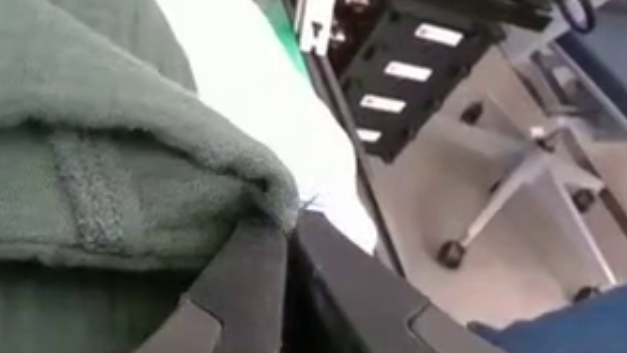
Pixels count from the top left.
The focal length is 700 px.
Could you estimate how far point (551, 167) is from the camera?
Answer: 185.7 centimeters.
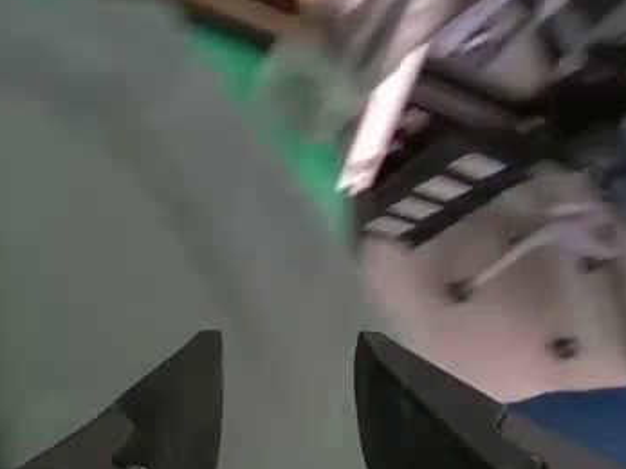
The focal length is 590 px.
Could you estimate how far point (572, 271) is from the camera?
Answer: 195.4 centimeters.
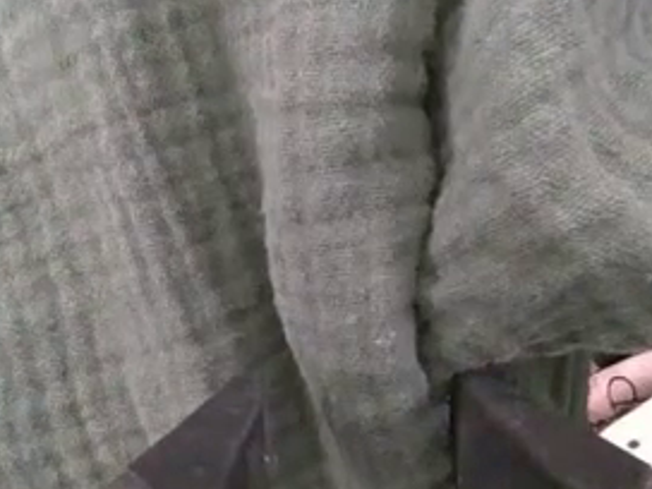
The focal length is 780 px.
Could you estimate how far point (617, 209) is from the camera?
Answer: 9.8 centimeters.
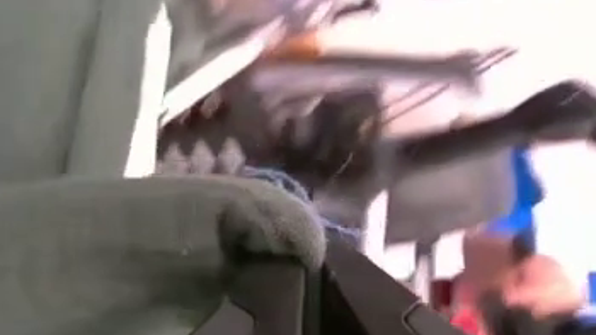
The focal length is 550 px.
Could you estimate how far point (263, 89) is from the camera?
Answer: 73.9 centimeters.
